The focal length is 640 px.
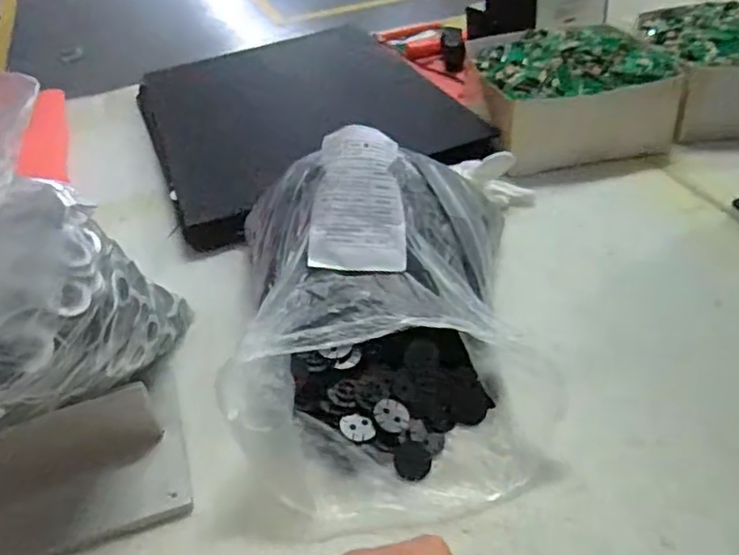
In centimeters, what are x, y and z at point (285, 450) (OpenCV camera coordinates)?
(-5.8, 11.9, 44.4)

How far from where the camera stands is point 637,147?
2.441ft

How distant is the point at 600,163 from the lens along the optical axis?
0.745 m

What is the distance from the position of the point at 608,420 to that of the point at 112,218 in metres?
0.550

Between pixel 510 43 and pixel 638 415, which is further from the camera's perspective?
pixel 510 43

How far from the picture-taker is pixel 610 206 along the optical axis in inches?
26.02

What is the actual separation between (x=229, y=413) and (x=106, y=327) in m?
0.097

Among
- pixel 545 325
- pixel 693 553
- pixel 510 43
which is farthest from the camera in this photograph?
pixel 510 43

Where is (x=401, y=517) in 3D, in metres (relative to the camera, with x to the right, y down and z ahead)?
(0.021, 0.156, 0.420)

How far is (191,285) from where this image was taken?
632 mm

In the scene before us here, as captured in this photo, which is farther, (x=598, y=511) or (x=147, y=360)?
(x=147, y=360)

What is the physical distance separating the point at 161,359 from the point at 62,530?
0.157 meters

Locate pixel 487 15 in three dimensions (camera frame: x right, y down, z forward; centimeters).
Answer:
(17.4, -38.3, 94.5)

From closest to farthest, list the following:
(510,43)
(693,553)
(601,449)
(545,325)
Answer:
(693,553) < (601,449) < (545,325) < (510,43)

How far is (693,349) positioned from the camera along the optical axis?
0.501 meters

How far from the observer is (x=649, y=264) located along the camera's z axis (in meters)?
0.583

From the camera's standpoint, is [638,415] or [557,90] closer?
[638,415]

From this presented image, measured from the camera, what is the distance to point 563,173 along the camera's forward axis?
73.3 cm

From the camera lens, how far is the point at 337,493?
17.06 inches

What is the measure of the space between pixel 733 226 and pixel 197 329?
1.719ft

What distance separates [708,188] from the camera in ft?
2.251

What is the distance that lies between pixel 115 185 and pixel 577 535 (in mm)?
676

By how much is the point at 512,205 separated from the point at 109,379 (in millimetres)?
441
